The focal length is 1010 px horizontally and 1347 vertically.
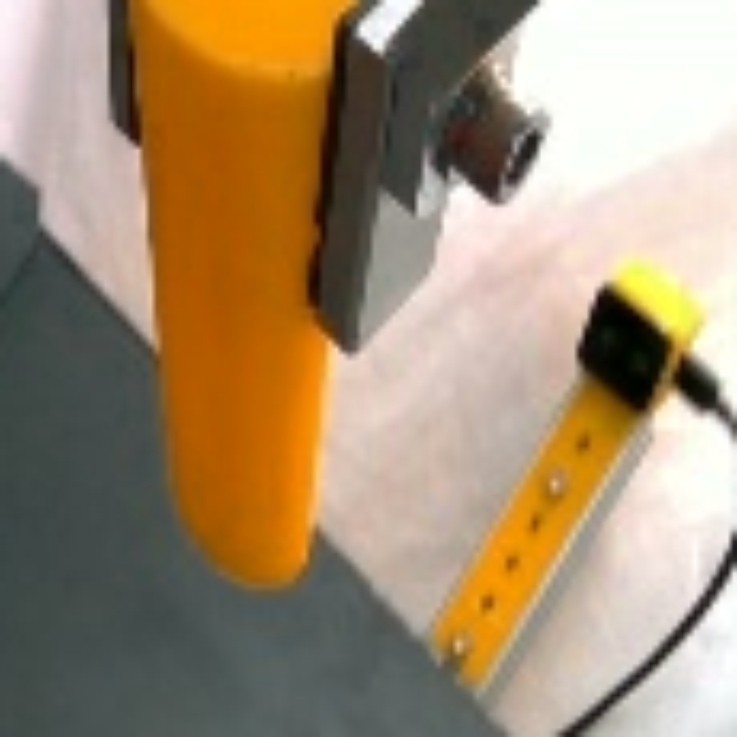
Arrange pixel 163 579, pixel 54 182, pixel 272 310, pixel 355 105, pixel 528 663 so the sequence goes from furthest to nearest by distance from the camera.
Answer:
1. pixel 54 182
2. pixel 528 663
3. pixel 163 579
4. pixel 272 310
5. pixel 355 105

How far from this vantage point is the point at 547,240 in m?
0.591

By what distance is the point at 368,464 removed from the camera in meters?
0.600

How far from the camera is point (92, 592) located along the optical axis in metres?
0.450

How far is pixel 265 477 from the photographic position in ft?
0.534

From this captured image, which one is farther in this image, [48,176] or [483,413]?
[48,176]

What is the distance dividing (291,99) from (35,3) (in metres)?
0.722

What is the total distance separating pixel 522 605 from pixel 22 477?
258 mm

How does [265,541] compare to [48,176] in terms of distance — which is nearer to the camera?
[265,541]

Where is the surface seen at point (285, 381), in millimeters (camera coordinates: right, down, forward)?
(-13, 1, 149)

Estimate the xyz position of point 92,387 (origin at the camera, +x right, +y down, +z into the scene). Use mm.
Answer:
(-148, 8, 526)

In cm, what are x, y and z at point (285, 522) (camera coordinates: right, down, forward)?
(-1.5, 2.0, 17.5)

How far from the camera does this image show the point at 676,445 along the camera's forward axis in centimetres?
58.0

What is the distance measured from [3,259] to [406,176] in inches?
19.30

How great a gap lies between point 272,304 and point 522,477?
0.421m

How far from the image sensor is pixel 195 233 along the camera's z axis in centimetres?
13.0

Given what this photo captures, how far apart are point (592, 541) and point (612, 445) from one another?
0.201 feet

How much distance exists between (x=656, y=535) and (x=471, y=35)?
0.494 metres

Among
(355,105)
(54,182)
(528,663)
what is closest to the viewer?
(355,105)

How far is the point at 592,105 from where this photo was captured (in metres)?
0.601

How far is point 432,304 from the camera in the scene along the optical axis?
23.60 inches

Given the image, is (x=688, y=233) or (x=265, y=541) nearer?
(x=265, y=541)

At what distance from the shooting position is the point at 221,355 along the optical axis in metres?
0.143
